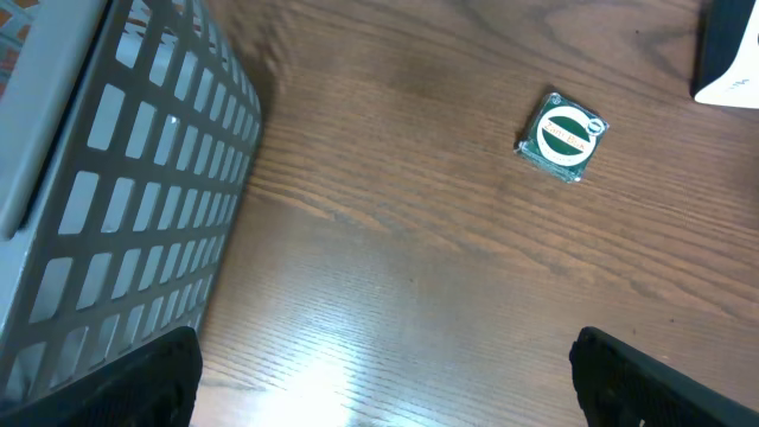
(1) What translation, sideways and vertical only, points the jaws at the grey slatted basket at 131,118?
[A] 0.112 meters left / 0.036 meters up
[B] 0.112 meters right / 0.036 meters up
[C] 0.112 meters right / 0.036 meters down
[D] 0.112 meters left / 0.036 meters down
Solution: A
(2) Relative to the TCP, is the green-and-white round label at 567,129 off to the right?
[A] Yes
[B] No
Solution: A
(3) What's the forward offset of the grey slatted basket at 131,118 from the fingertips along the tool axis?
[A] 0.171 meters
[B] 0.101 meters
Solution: B
